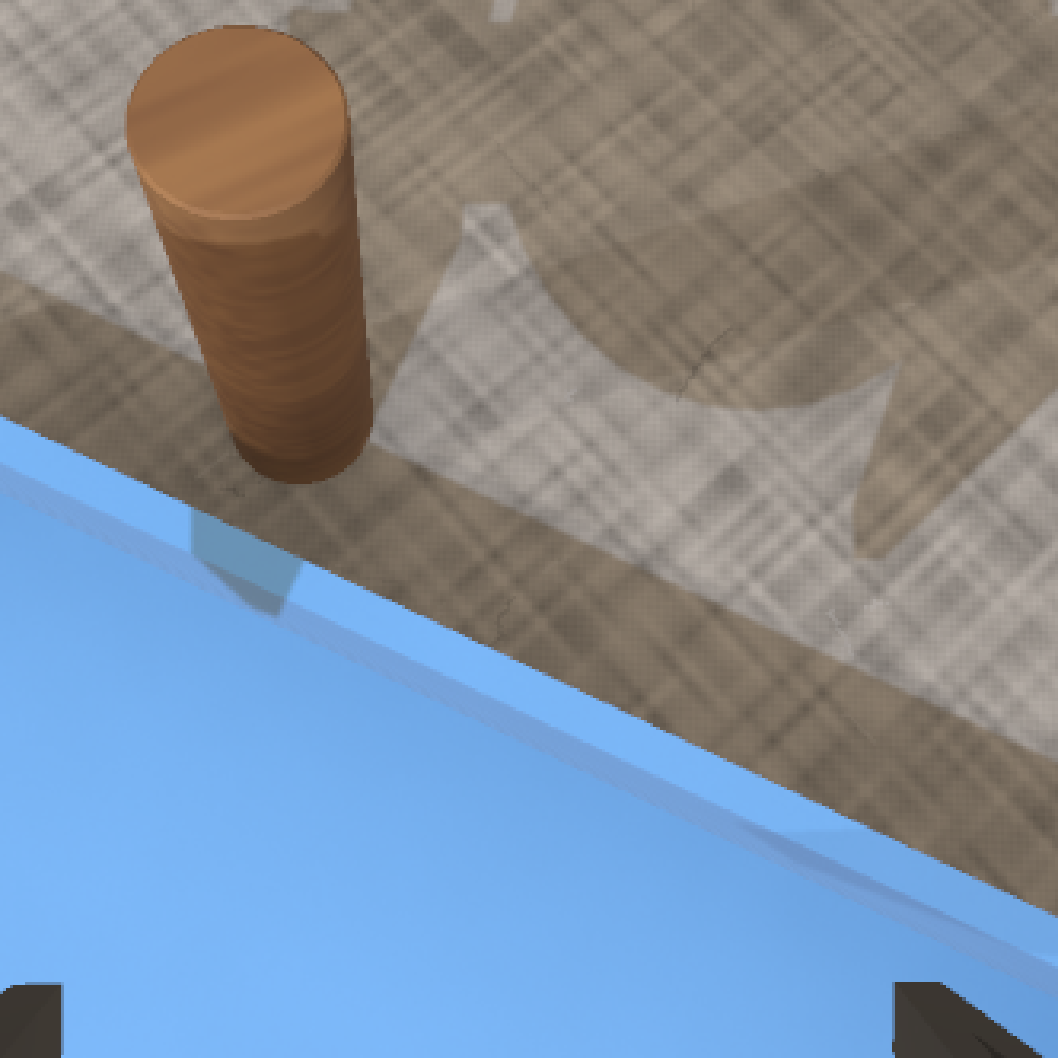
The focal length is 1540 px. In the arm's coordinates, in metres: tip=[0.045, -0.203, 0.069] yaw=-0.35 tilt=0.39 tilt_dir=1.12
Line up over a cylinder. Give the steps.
Cylinder: at (262, 240)
Spot straight below the gripper: (461, 997)
Offset right in the picture ≈ -0.022 m
Offset up in the picture ≈ 0.069 m
Picture right, in the arm's axes = (cos(yaw), sin(yaw)) = (cos(-0.35), sin(-0.35)) = (0.939, -0.343)
Picture up, in the arm's axes = (-sin(yaw), cos(yaw)) = (0.343, 0.939)
Move = offset right × picture right + offset up × picture up = -0.022 × (0.939, -0.343) + 0.069 × (0.343, 0.939) = (0.003, 0.072) m
Goal = tip + move = (0.045, -0.203) + (0.003, 0.072) = (0.048, -0.131) m
Length of the move = √(0.003² + 0.072²) = 0.072 m
Already lined up (within 0.02 m)? 0.072 ≥ 0.02, so no
